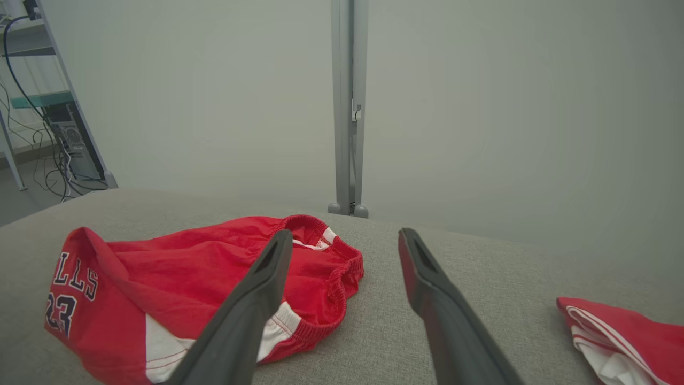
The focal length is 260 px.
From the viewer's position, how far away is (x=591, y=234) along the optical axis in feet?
1.829

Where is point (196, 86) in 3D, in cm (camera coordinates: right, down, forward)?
(-39.2, -34.5, 70.6)

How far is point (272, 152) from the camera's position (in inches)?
28.58

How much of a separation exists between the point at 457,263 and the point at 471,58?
0.409 meters

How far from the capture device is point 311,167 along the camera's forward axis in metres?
0.711

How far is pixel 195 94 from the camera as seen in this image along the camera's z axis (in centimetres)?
71.8

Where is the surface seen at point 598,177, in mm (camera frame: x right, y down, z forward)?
(512, -72, 507)

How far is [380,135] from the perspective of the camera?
0.619 meters

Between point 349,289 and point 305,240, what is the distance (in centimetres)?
9.3

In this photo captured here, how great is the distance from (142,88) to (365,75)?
2.217 feet

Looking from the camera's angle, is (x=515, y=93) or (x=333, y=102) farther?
(x=333, y=102)

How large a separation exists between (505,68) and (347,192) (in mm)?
430

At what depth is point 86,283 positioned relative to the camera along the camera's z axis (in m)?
0.195

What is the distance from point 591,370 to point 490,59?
1.663ft

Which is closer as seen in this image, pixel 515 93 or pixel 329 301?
pixel 329 301

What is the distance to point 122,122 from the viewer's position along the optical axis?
0.857m

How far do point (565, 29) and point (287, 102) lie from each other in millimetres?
562

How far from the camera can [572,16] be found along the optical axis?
416 mm

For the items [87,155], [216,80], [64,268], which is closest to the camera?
[64,268]

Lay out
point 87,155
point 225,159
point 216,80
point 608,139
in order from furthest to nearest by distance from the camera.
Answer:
point 87,155 → point 225,159 → point 216,80 → point 608,139

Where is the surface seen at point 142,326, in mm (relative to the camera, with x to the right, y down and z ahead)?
(-150, 85, 195)

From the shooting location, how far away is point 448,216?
2.148 feet
